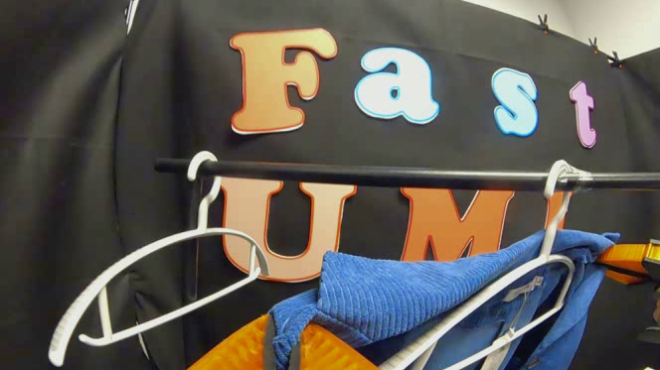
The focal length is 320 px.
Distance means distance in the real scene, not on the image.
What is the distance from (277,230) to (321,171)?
0.473 meters

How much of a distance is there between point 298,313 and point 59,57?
0.696 m

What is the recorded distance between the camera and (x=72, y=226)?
488 mm

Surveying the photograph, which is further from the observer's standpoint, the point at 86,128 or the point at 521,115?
the point at 521,115

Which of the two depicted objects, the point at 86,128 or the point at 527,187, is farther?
the point at 86,128

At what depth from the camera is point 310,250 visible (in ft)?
2.348

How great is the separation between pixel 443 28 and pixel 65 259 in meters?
1.165

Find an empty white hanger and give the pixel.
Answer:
(147, 286)

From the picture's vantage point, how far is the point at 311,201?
714 mm

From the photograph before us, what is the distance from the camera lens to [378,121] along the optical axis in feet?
2.412

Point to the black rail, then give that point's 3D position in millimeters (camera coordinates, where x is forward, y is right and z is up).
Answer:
(446,177), at (241, 93, 6)

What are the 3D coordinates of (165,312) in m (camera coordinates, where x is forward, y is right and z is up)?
(0.691, -0.415, -0.395)

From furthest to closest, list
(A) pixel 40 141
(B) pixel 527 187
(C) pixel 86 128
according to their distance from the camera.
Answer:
(C) pixel 86 128, (A) pixel 40 141, (B) pixel 527 187

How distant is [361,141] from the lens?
726 mm

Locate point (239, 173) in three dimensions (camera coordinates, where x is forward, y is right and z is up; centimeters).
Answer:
(29.0, -8.5, 1.2)

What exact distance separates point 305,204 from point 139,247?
1.418 feet

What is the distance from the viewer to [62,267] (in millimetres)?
444

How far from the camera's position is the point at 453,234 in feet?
2.499

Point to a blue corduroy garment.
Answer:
(406, 289)

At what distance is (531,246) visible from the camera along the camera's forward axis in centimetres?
19.9
